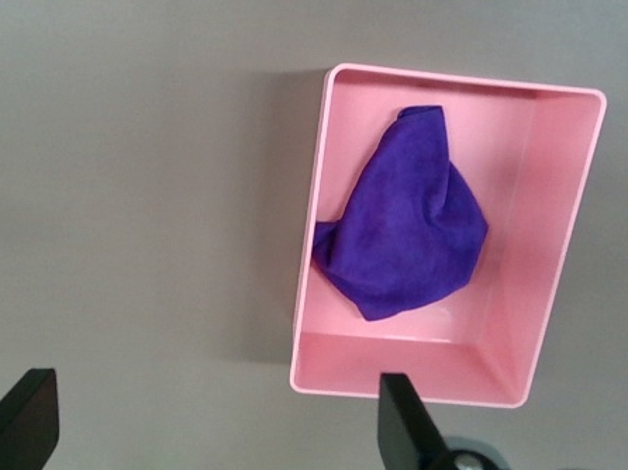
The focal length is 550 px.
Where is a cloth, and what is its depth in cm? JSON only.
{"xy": [403, 218], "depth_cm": 58.0}
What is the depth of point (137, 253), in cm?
60.4
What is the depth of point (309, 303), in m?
0.622
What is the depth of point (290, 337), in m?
0.634
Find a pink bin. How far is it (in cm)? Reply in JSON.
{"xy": [440, 373], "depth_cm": 58.3}
